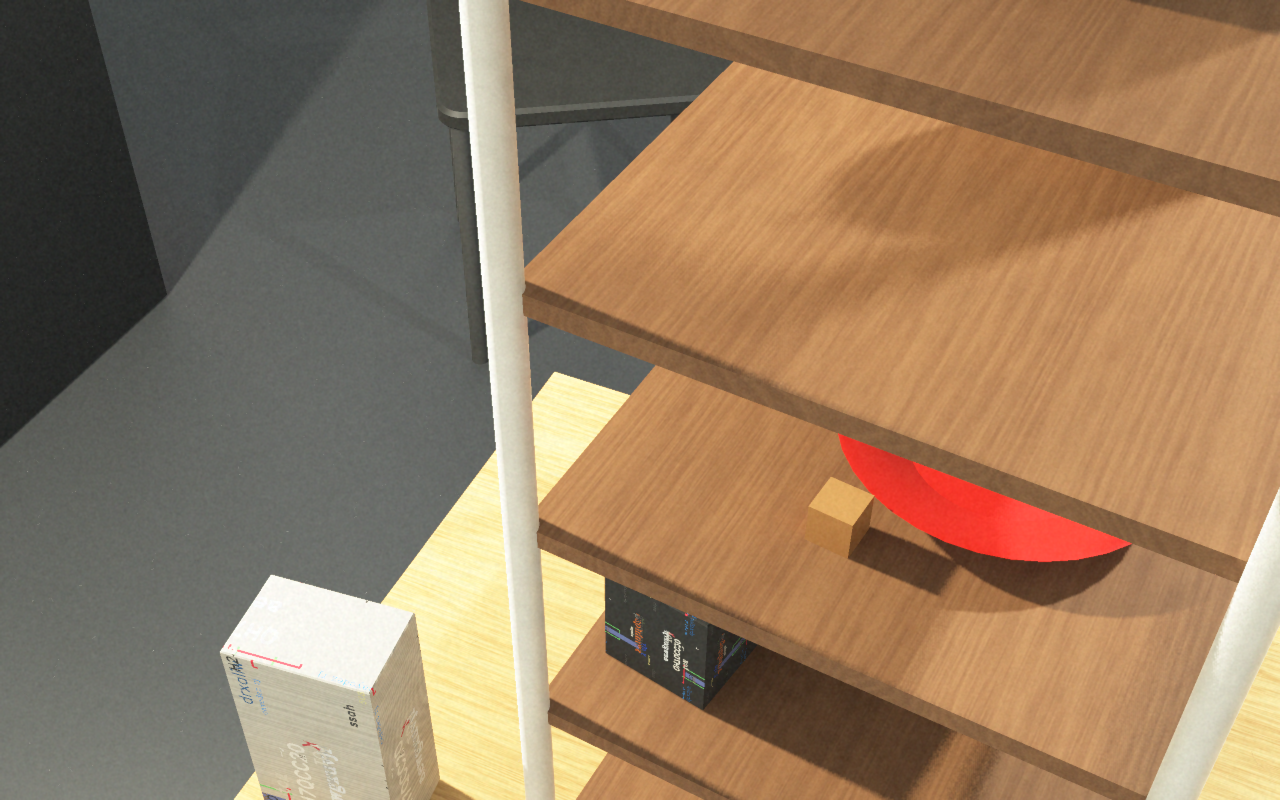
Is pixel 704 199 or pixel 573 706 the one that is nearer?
pixel 704 199

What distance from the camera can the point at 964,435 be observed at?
0.557 metres

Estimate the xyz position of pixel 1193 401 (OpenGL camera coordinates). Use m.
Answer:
(0.213, -0.001, -0.572)

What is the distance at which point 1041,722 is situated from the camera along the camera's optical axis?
25.13 inches

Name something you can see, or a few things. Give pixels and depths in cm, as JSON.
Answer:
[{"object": "box", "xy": [332, 696], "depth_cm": 82.4}]

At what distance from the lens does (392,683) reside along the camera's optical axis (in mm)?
841

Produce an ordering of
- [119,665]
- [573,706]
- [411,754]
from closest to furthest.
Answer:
1. [573,706]
2. [411,754]
3. [119,665]

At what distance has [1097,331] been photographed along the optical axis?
23.72 inches

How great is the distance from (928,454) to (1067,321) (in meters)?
0.098

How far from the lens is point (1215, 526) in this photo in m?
0.524

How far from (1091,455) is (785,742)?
31.4 centimetres

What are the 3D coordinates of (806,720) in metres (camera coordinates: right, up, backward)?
(0.091, -0.175, -0.813)

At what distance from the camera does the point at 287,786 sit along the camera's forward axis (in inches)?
35.83

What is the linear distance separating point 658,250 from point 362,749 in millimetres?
377

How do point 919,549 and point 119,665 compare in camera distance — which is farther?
point 119,665

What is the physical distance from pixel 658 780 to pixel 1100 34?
0.608 metres

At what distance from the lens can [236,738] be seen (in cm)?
183.8

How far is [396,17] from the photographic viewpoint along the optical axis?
3.174 meters
